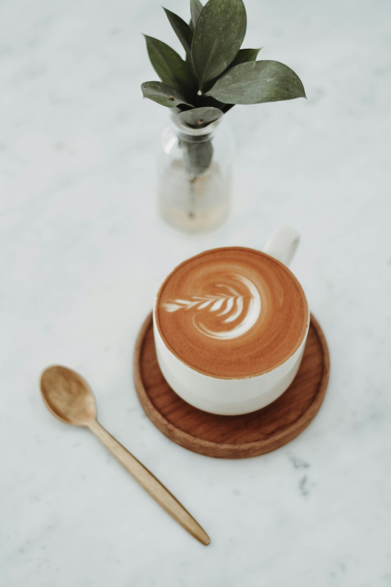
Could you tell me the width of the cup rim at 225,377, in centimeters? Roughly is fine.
about 9 centimeters
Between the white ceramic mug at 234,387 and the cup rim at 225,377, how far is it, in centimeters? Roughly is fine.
about 1 centimeter
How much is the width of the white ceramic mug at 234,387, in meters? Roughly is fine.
about 0.09 meters
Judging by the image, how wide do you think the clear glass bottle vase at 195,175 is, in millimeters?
about 53 millimeters
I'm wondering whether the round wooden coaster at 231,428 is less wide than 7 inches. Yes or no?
yes
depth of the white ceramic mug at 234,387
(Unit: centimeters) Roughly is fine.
about 53 centimeters
